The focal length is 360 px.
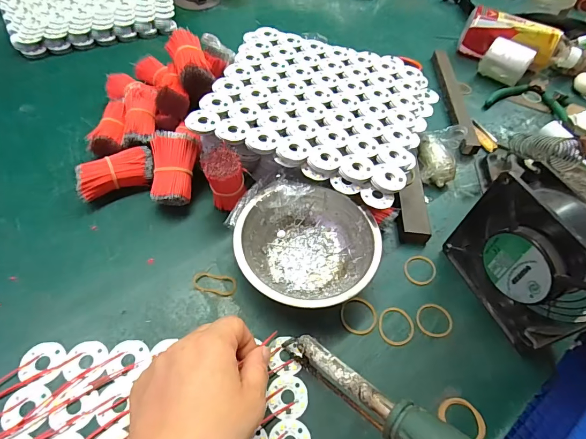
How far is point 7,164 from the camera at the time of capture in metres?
0.38

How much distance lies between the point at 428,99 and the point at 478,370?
0.30 metres

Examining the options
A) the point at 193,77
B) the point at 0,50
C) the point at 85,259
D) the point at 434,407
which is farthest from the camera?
the point at 0,50

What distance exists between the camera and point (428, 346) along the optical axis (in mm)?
312

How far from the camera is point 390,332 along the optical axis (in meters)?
0.31

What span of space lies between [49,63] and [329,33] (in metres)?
0.43

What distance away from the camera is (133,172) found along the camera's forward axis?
1.171 feet

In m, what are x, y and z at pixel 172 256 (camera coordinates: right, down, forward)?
(-0.113, 0.035, 0.335)

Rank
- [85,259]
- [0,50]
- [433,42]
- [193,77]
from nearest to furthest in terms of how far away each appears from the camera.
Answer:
[85,259] → [193,77] → [0,50] → [433,42]

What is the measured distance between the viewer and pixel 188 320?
302mm

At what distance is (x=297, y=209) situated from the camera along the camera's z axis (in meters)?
0.36

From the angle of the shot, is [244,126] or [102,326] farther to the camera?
[244,126]

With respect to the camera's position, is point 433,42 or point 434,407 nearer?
point 434,407

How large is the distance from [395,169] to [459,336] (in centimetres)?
16.2

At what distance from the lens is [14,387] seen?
0.847ft

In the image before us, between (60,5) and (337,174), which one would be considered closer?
(337,174)

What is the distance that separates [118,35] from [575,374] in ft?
3.67

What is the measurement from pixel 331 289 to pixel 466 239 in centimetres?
14.5

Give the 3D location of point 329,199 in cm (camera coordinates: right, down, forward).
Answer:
(3.7, -2.0, 35.7)

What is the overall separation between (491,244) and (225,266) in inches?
9.39

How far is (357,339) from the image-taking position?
0.31 m

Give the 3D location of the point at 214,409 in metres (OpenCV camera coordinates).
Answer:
(-0.045, 0.108, 0.202)

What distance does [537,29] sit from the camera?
1.839 feet
